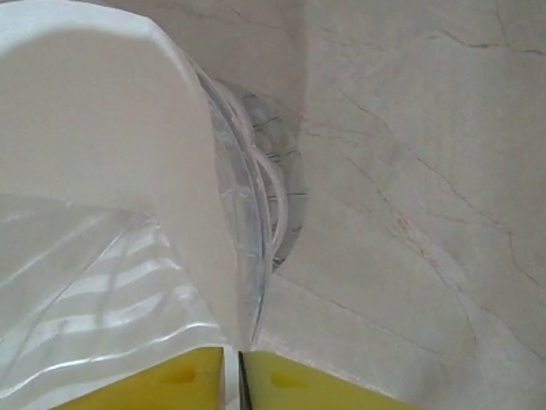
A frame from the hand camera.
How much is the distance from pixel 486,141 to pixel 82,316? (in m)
0.196m
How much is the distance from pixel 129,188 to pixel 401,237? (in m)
0.148m
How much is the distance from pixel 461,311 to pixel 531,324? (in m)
0.032m
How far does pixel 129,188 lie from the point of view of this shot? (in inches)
7.0in
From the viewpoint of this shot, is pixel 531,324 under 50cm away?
yes
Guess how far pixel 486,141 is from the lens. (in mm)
262mm
